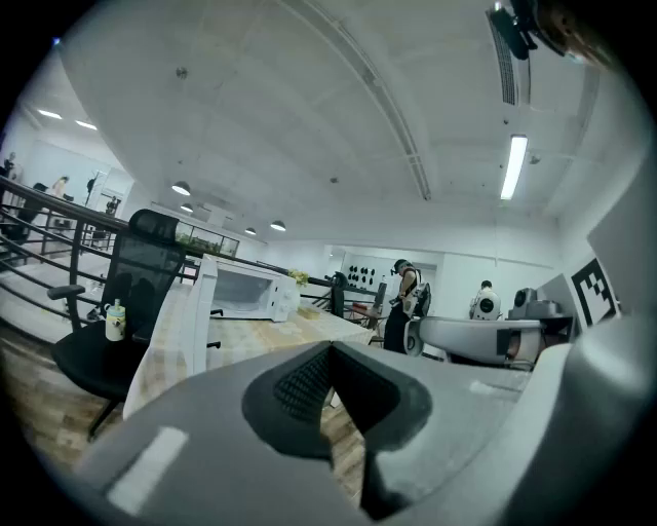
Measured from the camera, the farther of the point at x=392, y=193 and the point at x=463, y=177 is the point at x=392, y=193.
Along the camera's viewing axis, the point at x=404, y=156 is 2.19 m out.
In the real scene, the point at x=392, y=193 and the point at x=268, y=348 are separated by 4.04 m, point to point.
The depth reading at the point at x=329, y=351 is 0.10 m.
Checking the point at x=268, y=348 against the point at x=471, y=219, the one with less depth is the point at x=268, y=348.
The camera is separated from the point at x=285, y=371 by 0.06 m.
